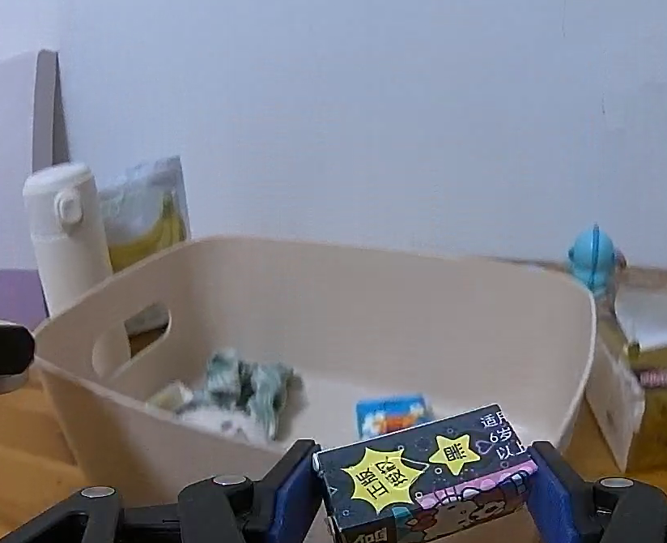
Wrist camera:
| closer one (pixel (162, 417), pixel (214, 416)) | pixel (162, 417) |
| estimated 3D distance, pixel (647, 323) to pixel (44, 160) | 0.731 metres |
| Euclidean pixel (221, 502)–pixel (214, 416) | 0.279 metres |
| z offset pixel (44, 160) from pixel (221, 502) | 0.649 metres |
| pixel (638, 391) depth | 0.317 metres |
